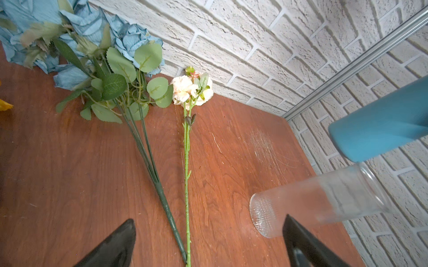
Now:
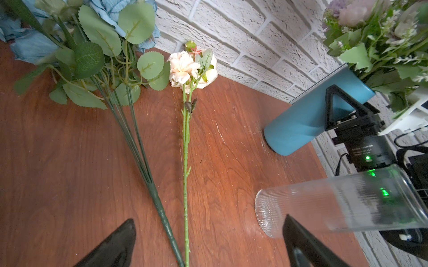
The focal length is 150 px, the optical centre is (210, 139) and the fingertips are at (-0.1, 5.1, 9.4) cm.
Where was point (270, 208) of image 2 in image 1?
[264, 209]
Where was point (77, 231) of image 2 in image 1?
[98, 220]
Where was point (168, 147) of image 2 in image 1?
[171, 155]
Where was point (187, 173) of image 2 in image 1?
[188, 176]
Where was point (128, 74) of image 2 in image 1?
[140, 95]
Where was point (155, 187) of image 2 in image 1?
[161, 186]
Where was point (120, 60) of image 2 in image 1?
[134, 85]
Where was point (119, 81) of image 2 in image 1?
[132, 101]
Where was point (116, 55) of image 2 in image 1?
[132, 81]
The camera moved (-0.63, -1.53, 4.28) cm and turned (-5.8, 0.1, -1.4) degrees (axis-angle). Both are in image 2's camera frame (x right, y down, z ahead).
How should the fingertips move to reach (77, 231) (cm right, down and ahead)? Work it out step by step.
Match in image 1: (98, 220)
Lens distortion: small
Without the rotation = (98, 220) rotated by (5.8, -0.1, 1.4) degrees = (101, 199)
Shift in y = 199 - 231 = -32 px
Pixels from centre = 199 - 139 = 60 px
Depth = (focal length * move down - pixels from centre * move ahead) / shift = (150 * (-1.53) - 60 * 4.28) / (-32) = (-229.5 - 256.8) / (-32) = -486.3 / (-32) = 15.2 cm
Right of the camera ≈ -13.6 cm
Down from the camera ≈ 8.7 cm
Offset = (right, down, depth) - fingertips = (-13.6, 8.7, 15.2) - (-0.1, 5.1, 9.4) = (-13.5, 3.6, 5.8) cm
If I closed now, would that point be between the fingertips? no
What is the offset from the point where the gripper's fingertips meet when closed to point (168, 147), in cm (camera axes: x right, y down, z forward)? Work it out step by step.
Match in image 1: (171, 155)
Lens distortion: small
Without the rotation = (171, 155) rotated by (5.8, -0.1, 1.4) degrees = (171, 139)
Shift in y = 139 - 147 = -8 px, too small to triangulate
Depth ≈ 24.5 cm
Right of the camera = (x - centre x) * depth / focal length = (168 - 210) * 24.5 / 150 = -6.9 cm
Down from the camera = (y - centre y) * depth / focal length = (147 - 139) * 24.5 / 150 = 1.3 cm
Offset = (right, down, depth) - fingertips = (-6.9, 1.3, 24.5) - (-0.1, 5.1, 9.4) = (-6.8, -3.8, 15.1) cm
If I closed now, would that point be between the fingertips? no
